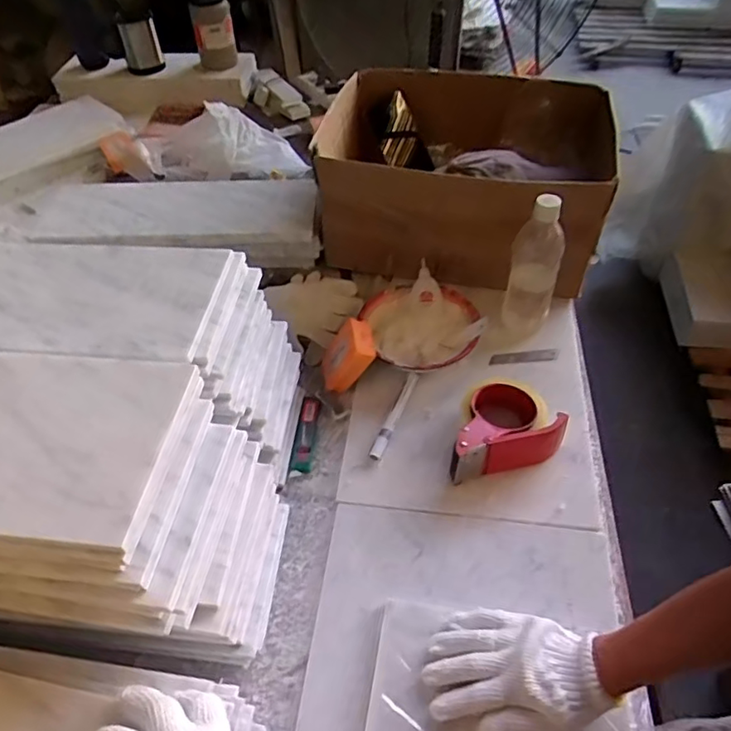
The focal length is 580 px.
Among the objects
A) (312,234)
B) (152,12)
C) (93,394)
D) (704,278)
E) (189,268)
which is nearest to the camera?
(93,394)

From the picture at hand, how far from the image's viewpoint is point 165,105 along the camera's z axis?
1384 millimetres

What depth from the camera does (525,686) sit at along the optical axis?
518 mm

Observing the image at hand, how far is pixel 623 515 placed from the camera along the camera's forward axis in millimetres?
1412

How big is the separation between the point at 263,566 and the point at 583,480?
38.8 cm

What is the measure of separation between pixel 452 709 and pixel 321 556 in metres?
0.210

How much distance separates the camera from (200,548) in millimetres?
440

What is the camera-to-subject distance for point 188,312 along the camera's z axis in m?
0.551

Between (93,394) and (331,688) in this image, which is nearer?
(93,394)

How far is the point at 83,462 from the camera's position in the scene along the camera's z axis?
409mm

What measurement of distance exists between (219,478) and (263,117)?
112.9 centimetres

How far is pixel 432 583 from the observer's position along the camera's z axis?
0.615 meters

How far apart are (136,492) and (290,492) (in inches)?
13.41

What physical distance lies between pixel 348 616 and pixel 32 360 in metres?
0.386

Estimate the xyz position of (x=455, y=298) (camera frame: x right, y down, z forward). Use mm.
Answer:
(131, -97, 850)

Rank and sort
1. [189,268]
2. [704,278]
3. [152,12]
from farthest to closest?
[704,278] → [152,12] → [189,268]

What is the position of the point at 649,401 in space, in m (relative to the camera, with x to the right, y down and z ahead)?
(0.799, 0.101, 1.640)

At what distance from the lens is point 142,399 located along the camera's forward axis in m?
0.446

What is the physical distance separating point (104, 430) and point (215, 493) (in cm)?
10.0

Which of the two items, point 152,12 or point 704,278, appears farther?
point 704,278

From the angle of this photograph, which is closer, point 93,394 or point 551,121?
point 93,394

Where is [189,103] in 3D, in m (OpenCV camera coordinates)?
(-0.410, -0.610, 1.356)

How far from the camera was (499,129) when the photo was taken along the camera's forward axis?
0.990 meters
